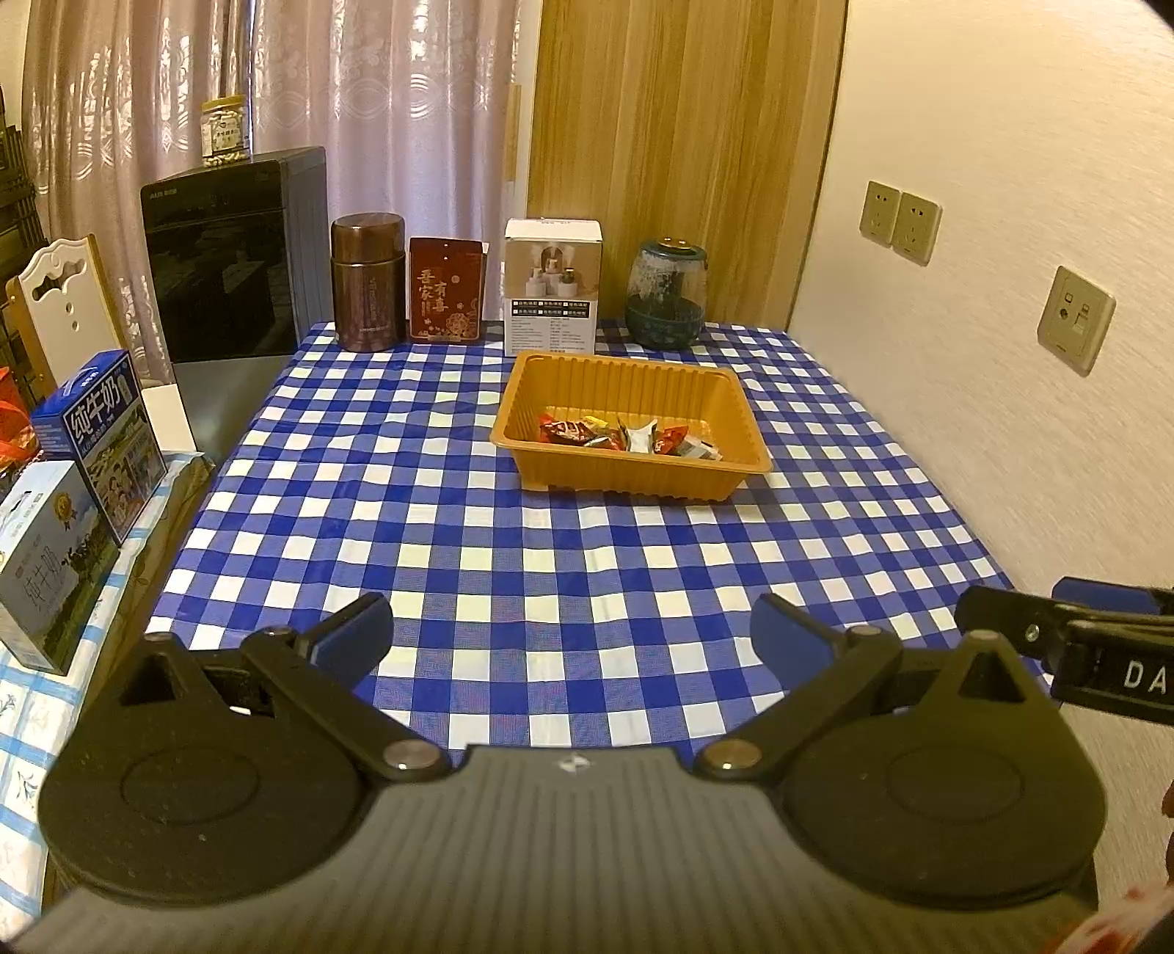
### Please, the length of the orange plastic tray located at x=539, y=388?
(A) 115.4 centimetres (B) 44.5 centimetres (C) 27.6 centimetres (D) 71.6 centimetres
C

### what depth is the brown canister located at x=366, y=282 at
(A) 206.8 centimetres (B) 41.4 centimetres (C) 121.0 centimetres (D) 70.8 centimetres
D

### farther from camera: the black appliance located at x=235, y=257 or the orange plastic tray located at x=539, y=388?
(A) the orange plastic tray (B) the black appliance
B

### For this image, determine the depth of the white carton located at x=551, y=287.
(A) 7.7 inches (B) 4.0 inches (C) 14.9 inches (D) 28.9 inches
D

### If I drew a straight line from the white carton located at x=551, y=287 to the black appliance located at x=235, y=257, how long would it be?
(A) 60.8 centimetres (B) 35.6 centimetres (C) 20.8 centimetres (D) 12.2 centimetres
A

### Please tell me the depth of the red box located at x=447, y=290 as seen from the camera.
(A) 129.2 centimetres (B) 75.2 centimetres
B

